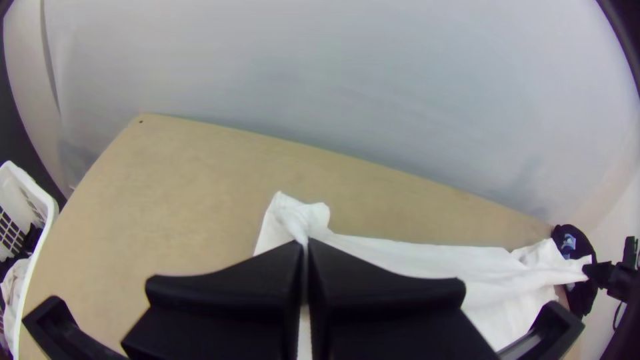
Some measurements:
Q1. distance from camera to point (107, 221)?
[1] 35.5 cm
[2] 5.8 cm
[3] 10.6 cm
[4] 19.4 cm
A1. 4

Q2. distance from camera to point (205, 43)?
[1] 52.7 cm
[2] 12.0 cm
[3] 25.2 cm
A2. 3

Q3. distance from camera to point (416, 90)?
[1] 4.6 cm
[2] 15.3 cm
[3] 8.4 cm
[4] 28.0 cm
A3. 4

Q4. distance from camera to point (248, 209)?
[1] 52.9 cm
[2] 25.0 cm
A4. 2

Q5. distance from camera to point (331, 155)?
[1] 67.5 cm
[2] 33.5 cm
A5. 2

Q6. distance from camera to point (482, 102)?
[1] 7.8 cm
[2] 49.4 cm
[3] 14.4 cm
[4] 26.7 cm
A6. 4

